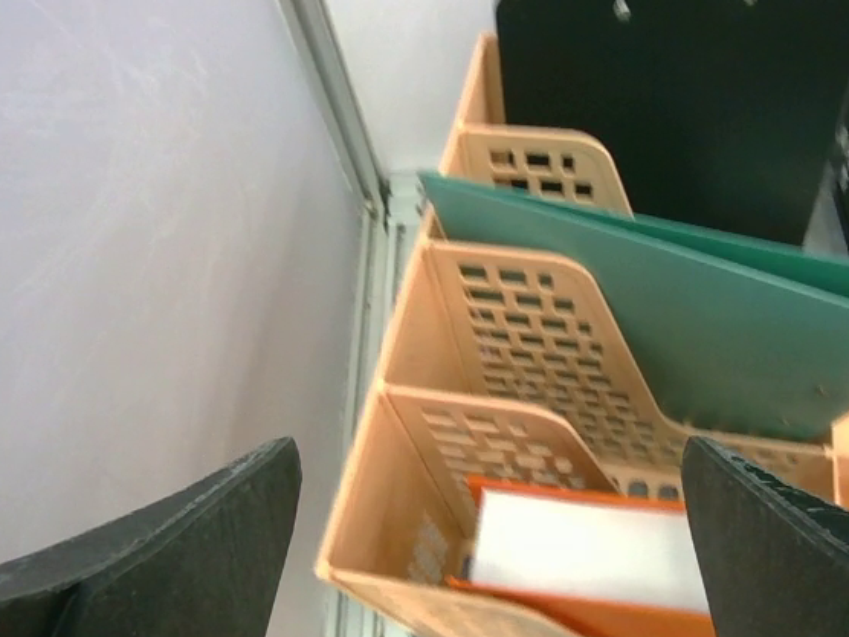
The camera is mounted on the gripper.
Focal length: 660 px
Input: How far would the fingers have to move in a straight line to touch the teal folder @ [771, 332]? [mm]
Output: 206 mm
